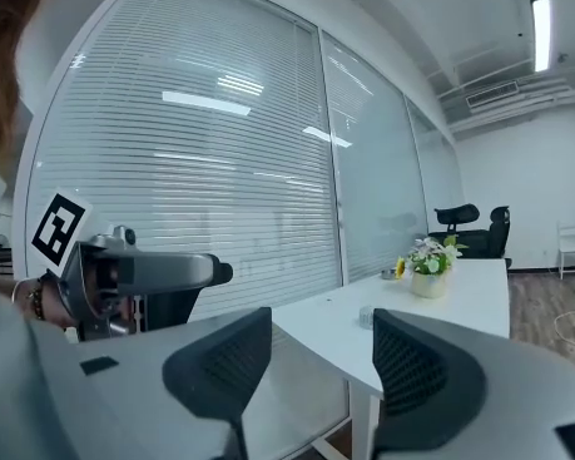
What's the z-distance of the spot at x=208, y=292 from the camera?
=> 54.6 cm
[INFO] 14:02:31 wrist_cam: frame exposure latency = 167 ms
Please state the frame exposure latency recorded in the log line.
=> 167 ms
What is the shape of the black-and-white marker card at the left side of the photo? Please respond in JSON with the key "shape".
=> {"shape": "square"}
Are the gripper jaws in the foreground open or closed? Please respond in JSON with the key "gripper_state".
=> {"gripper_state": "open"}
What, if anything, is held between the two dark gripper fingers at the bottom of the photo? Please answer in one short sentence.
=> The gripper is not holding anything between its fingers.
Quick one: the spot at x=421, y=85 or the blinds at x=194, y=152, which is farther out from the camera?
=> The spot at x=421, y=85
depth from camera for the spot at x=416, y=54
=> 160.8 cm
